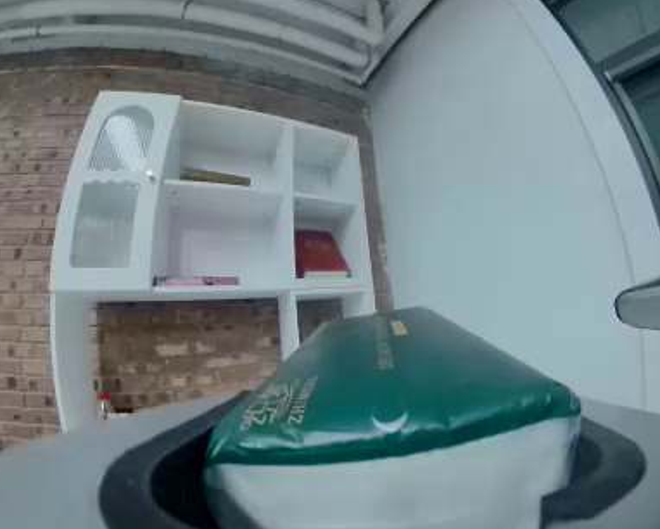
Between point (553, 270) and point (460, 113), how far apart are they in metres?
0.777

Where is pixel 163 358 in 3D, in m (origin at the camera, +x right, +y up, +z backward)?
(-0.637, -0.344, -0.909)

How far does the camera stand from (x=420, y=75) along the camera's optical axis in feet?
3.843

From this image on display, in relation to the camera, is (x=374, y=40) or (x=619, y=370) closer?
(x=619, y=370)

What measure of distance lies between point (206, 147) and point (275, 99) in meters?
0.554

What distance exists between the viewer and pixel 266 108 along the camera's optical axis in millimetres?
1309

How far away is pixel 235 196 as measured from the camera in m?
0.879

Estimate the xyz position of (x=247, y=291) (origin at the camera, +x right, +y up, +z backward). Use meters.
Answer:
(-0.250, -0.080, -0.796)

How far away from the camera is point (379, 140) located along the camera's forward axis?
149.8 cm

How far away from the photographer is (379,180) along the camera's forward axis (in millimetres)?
1486

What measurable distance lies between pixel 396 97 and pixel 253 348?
1.522 metres

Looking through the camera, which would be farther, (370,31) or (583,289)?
(370,31)

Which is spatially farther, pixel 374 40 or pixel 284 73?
pixel 284 73

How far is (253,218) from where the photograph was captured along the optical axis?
42.32 inches

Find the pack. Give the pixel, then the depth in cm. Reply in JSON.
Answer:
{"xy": [391, 465], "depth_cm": 5.2}

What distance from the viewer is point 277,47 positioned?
122.3 cm

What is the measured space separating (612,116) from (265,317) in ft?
4.606

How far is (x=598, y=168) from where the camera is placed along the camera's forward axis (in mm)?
473
